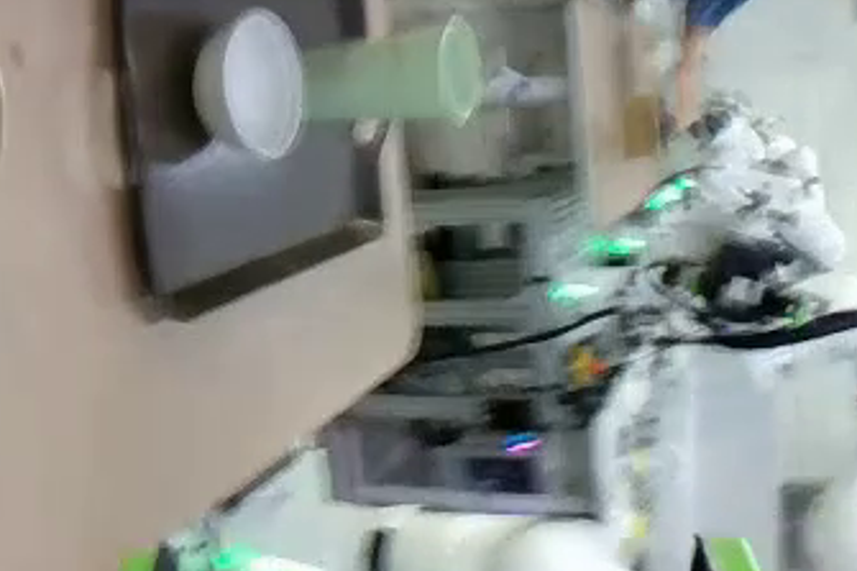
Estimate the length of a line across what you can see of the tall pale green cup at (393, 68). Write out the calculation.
Actual span ≈ 7.4 cm
Opposite edges: (393, 34), (393, 119)
Span in the image = 119 - 34 = 85 px
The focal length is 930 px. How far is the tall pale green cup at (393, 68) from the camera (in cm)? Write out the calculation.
Depth = focal length * actual span / span in the image = 930 * 7.4 / 85 = 81.0 cm
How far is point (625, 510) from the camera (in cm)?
256.4
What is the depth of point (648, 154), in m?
2.97
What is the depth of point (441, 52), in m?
0.76
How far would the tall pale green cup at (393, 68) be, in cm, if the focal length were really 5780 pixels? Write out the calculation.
Depth = focal length * actual span / span in the image = 5780 * 7.4 / 85 = 503.2 cm
